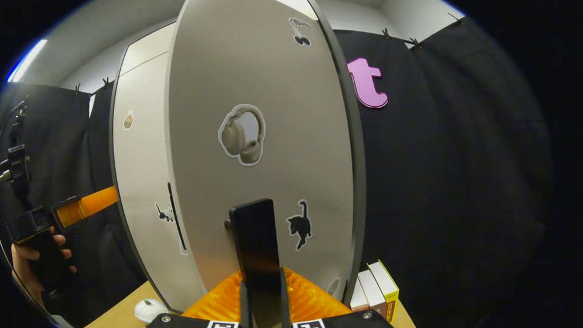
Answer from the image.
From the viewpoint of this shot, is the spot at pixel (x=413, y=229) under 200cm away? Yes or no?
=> Yes
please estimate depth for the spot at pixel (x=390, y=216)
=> That's 68.6cm.
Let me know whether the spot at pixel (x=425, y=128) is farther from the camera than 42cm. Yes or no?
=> Yes
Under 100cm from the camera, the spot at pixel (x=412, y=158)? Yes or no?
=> Yes
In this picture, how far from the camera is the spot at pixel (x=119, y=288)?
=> I'd estimate 44.5cm.
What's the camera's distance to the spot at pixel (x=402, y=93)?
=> I'd say 69.1cm.
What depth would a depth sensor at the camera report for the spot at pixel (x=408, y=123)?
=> 68.8cm or so.
